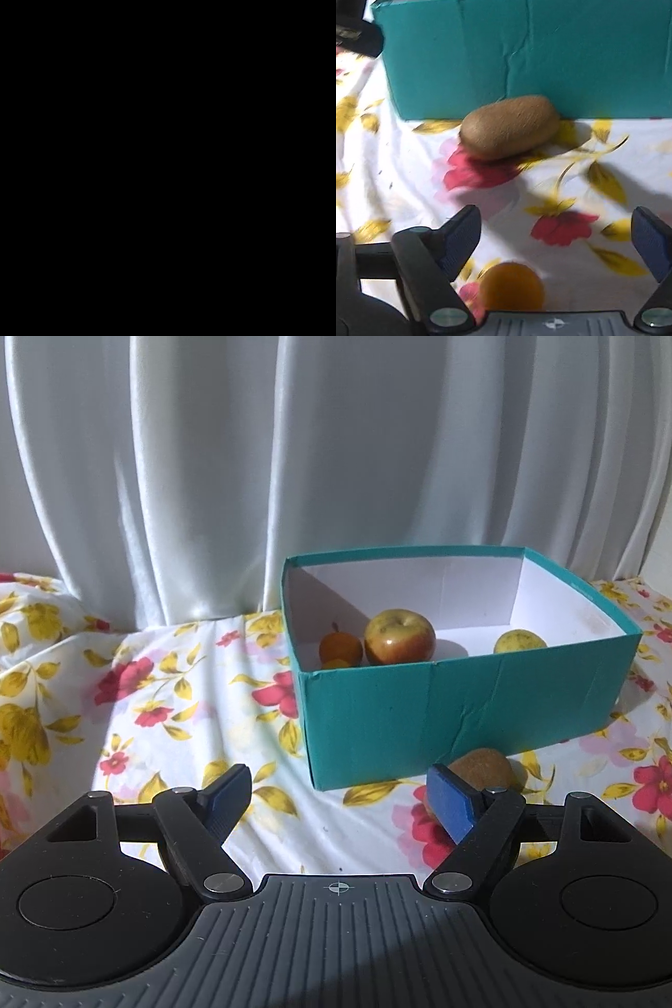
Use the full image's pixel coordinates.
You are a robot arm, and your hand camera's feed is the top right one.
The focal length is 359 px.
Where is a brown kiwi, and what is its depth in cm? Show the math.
Pixel: (509, 127)
Edge pixels: (460, 141), (559, 114)
Span in pixels = sqrt((559 - 460)^2 + (141 - 114)^2) = 103 px
Real span ≈ 7.3 cm
Depth = focal length * real span / span in pixels = 359 * 7.3 / 103 = 25.4 cm
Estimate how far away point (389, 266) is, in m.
0.081
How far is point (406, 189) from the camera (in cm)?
23.1
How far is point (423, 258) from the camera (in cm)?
7.8
